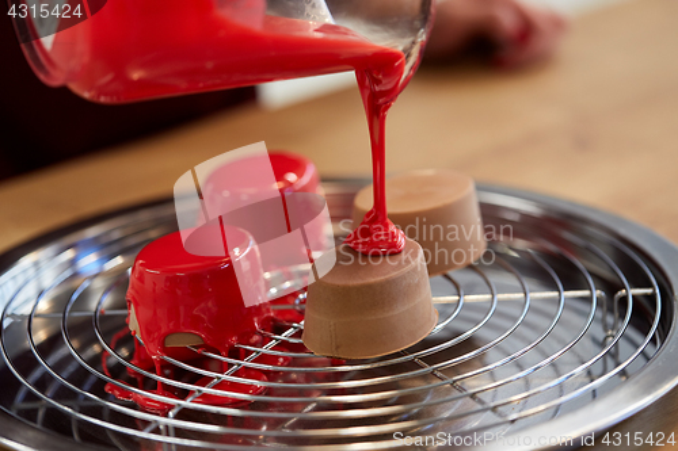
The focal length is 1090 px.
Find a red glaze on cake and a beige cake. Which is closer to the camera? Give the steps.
Red glaze on cake: at (194, 294), depth ≈ 54.9 cm
Beige cake: at (433, 216), depth ≈ 60.6 cm
Depths: 54.9 < 60.6
Closer to the camera: red glaze on cake
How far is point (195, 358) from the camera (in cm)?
57.5
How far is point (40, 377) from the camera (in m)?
0.574
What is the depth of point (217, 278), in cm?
55.2
